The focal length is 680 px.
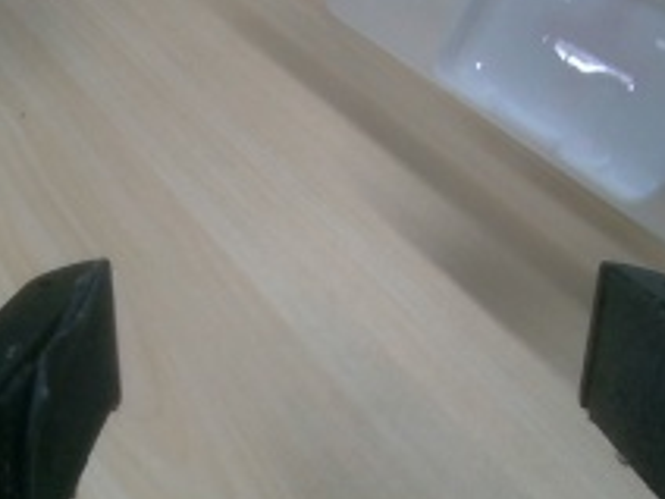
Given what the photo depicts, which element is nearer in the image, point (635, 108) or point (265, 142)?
point (635, 108)

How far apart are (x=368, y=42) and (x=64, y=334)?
22.3 cm

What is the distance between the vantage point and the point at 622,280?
0.313 feet

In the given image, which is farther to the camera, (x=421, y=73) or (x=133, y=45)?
(x=133, y=45)

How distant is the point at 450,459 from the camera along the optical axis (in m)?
0.179

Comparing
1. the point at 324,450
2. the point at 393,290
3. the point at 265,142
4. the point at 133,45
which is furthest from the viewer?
the point at 133,45

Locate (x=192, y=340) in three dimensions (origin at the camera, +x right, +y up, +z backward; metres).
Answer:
(-0.042, -0.027, -0.203)

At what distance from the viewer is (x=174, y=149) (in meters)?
0.249

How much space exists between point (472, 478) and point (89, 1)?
0.259 m

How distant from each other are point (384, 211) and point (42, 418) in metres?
0.166

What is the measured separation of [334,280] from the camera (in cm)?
21.2

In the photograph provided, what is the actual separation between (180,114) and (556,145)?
0.148 m

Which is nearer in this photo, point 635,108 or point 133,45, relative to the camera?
point 635,108

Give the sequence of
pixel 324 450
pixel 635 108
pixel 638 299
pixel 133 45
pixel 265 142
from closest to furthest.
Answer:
pixel 638 299 → pixel 635 108 → pixel 324 450 → pixel 265 142 → pixel 133 45

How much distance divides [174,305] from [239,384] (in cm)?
3.5

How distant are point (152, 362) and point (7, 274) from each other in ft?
0.211

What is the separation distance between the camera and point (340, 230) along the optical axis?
0.732ft

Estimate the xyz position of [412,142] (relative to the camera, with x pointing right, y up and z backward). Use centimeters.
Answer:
(2.8, 3.8, -24.3)

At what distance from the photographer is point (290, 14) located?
0.947ft

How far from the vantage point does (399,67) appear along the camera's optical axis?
265 mm

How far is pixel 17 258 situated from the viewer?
22.5 cm

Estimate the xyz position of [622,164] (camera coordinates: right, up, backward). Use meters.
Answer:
(0.065, 0.019, -0.158)

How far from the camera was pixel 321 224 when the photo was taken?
0.739 feet
